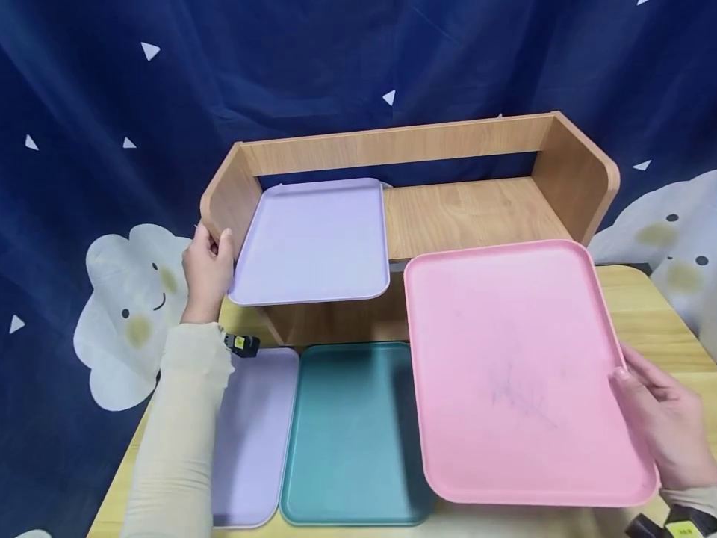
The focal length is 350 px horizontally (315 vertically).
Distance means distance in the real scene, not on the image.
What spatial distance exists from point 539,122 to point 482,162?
103 millimetres

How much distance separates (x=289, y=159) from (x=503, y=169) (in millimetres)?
364

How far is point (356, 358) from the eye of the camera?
67.2 cm

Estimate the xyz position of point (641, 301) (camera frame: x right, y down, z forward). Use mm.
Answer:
(540, 68, 665)

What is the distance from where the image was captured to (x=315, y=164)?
0.581m

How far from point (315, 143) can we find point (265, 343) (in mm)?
456

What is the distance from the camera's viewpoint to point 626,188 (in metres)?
0.615

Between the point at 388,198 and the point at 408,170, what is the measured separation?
0.065 meters

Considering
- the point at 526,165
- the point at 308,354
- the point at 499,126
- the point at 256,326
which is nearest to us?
the point at 499,126

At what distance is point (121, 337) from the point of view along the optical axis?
0.607 m

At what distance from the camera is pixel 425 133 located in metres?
0.539

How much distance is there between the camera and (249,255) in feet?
1.706

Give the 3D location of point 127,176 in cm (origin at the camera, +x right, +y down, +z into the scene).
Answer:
(-41.0, -18.3, 62.5)

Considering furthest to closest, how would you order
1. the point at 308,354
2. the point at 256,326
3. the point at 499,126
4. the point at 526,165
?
the point at 256,326, the point at 308,354, the point at 526,165, the point at 499,126

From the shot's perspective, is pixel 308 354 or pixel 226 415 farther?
pixel 308 354

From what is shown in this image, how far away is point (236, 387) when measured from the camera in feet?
2.103

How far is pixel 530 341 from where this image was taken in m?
0.403

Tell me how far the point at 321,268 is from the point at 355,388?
279 millimetres

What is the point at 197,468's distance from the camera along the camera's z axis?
0.353 meters

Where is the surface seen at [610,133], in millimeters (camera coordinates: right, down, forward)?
(399, -239, 551)

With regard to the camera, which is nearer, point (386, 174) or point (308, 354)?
point (386, 174)

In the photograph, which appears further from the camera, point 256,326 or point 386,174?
point 256,326

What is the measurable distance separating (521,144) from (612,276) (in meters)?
0.412
